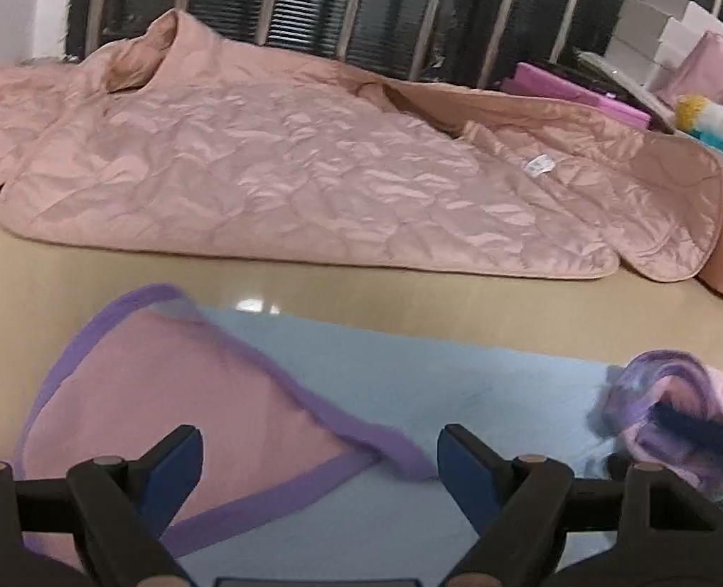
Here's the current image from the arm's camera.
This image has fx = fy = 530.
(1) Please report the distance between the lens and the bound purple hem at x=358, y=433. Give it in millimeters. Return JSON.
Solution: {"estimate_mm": 217}
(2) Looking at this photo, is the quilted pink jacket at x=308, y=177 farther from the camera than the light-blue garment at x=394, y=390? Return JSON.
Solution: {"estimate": true}
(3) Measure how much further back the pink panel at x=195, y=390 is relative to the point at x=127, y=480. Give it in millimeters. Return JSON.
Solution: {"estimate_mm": 131}
